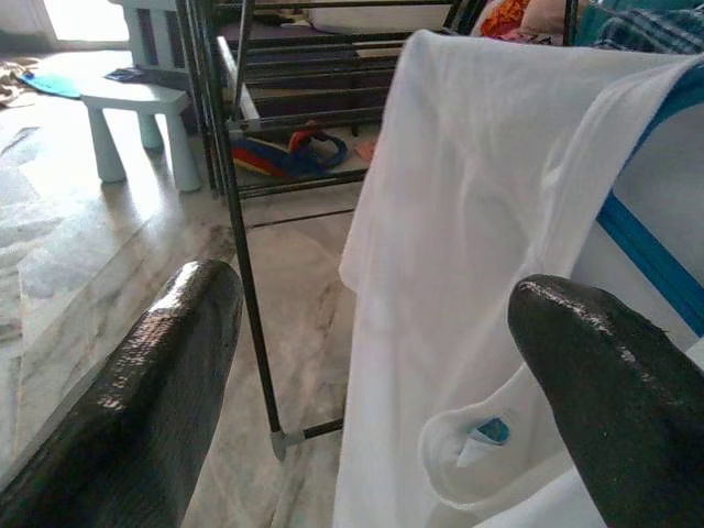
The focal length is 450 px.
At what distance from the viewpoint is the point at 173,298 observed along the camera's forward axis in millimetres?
78

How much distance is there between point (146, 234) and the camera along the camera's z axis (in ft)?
3.800

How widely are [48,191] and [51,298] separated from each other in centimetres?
44.9

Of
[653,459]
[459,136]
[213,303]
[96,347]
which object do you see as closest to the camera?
[653,459]

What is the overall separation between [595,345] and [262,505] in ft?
2.508

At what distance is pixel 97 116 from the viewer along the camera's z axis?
1.188 metres

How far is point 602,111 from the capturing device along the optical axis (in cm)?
13.3

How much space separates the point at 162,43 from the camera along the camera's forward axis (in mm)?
1248

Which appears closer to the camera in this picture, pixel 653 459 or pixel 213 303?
pixel 653 459

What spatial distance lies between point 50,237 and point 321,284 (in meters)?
0.713

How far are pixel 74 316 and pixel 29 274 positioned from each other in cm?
19.9

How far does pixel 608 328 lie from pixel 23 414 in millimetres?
997

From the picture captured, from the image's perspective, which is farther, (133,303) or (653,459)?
(133,303)

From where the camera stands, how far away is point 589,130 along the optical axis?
137mm

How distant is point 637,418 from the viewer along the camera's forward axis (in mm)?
63

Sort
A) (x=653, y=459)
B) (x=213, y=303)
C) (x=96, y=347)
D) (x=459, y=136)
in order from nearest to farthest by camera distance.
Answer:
(x=653, y=459) < (x=213, y=303) < (x=459, y=136) < (x=96, y=347)

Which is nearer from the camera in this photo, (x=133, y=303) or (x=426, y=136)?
(x=426, y=136)

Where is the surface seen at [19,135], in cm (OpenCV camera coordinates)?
(-111.6, -42.6, 148.7)

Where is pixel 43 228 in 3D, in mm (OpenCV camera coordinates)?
(-810, -92, 1161)

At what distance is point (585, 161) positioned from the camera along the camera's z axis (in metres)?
0.139

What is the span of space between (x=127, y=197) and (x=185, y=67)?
411 millimetres

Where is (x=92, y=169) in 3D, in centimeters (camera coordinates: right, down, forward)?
(-79.9, -28.6, 136.2)

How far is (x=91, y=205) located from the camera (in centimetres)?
124.2
